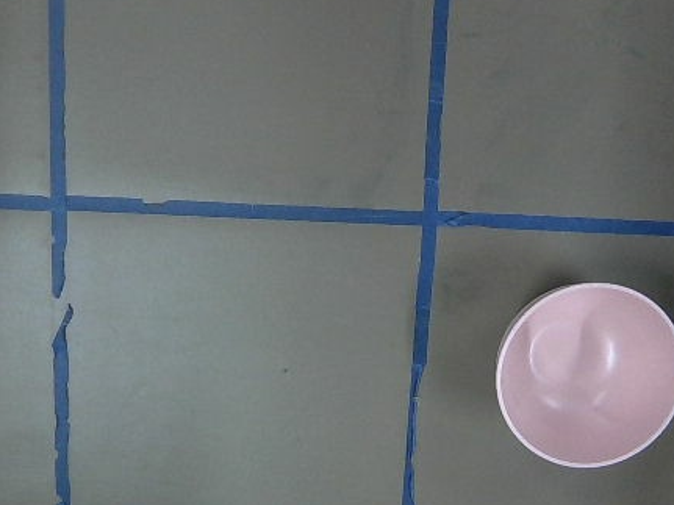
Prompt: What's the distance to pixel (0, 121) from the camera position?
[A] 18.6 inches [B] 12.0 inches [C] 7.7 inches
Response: A

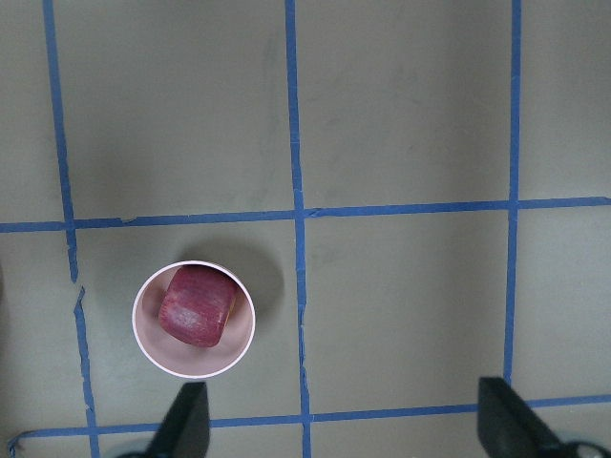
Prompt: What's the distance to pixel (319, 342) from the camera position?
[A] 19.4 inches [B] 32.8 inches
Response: A

